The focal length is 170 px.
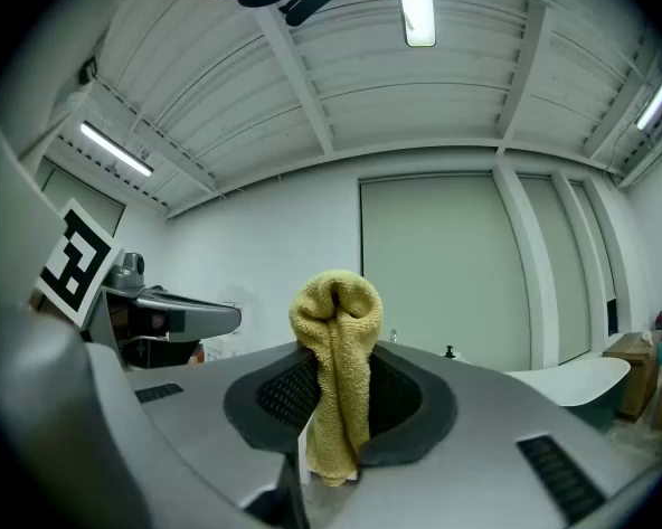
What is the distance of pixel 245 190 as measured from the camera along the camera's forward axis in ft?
7.444

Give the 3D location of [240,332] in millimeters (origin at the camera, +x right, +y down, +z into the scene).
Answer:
(-932, 702, 1585)

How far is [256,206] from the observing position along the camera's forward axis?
207.0 cm

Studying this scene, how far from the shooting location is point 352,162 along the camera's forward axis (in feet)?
5.682

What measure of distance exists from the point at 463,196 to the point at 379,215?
93.1 centimetres

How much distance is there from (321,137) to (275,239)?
1.173 meters

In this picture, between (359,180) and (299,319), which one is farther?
(359,180)

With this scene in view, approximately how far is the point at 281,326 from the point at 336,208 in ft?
4.099

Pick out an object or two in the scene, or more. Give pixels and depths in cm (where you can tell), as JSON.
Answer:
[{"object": "cloth", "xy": [337, 357], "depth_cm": 8.1}, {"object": "bathtub", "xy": [566, 374]}]

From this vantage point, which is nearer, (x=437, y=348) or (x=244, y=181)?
(x=437, y=348)

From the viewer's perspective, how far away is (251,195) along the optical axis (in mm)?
2186

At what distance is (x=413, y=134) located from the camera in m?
1.345

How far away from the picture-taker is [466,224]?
4.275 ft

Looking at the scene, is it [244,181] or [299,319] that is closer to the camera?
[299,319]

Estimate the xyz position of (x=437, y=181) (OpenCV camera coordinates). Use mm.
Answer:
(1150, -902, 1516)

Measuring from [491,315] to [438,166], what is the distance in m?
1.568

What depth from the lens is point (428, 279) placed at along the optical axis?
1301 millimetres

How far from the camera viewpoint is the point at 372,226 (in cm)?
161.0
